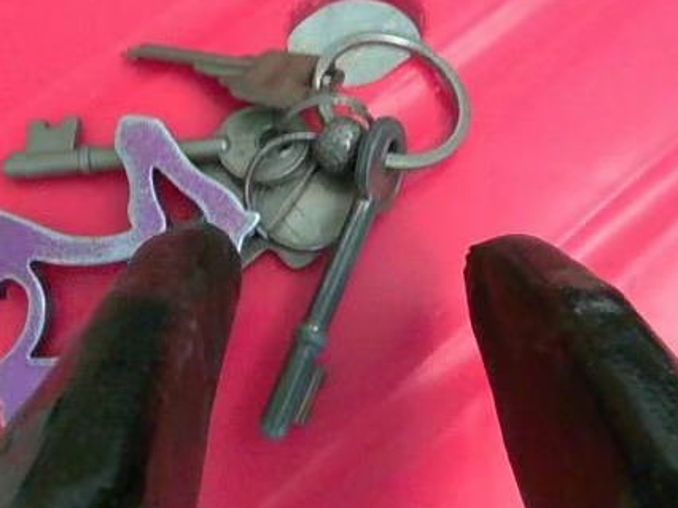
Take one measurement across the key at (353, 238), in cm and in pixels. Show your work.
Actual size ~ 6.2 cm
Endpoints: (282, 437), (396, 119)
Size in pixels = sqrt((396 - 282)**2 + (437 - 119)**2) = 338 px
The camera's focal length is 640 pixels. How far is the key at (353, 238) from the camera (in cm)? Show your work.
Depth = focal length * actual size / size in pixels = 640 * 6.2 / 338 = 11.7 cm
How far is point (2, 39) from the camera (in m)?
0.146
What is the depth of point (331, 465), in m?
0.115
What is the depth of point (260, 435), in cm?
11.7
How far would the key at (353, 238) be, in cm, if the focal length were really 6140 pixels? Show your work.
Depth = focal length * actual size / size in pixels = 6140 * 6.2 / 338 = 112.6 cm
